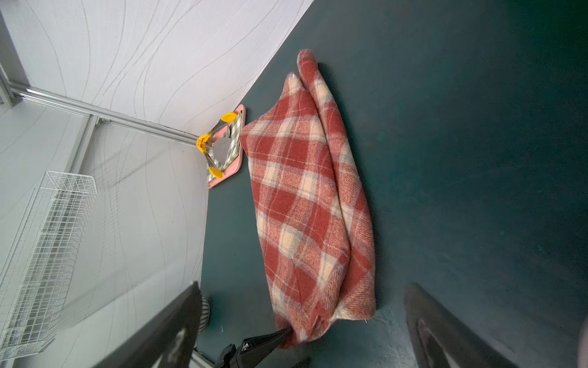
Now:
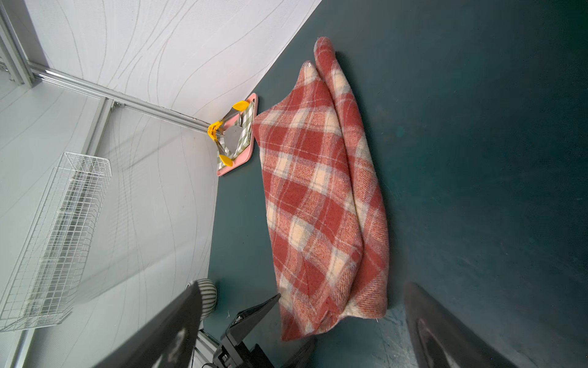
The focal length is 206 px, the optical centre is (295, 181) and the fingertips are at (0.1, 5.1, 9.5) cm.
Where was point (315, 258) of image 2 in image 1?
[306, 265]
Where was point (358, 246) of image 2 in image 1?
[345, 249]
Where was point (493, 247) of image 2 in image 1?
[469, 241]
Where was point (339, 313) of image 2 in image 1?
[329, 317]
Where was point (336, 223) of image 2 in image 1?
[324, 228]
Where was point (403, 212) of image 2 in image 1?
[386, 213]
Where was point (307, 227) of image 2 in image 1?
[296, 234]
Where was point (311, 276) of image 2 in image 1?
[303, 282]
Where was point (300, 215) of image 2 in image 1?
[290, 223]
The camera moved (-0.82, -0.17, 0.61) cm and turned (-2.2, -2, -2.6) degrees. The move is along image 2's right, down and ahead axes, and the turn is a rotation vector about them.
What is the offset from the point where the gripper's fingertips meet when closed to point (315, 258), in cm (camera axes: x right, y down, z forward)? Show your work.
In image 1: (306, 265)
Lens distortion: small
Without the rotation = (306, 265) rotated by (2.2, 2, 2.6) degrees = (309, 257)
Parallax in x = 309 - 315 = -6 px, too small to triangulate
Depth by eye: about 29.9 cm
Right of the camera: about 2.8 cm
Down from the camera: about 10.4 cm
Offset = (right, down, depth) - fingertips = (2.8, 10.4, 29.9) - (0.1, 5.1, 9.5) = (2.7, 5.3, 20.4) cm
Between the fingers? no
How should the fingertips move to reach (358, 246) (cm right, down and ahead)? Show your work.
In image 1: (345, 249)
Lens distortion: small
Without the rotation = (345, 249) rotated by (2.2, 2, 2.6) degrees = (349, 243)
Parallax in x = 349 - 358 = -9 px, too small to triangulate
Depth by eye: about 24.8 cm
Right of the camera: about 7.5 cm
Down from the camera: about 7.3 cm
Offset = (right, down, depth) - fingertips = (7.5, 7.3, 24.8) - (0.1, 5.1, 9.5) = (7.4, 2.2, 15.3) cm
Between the fingers? no
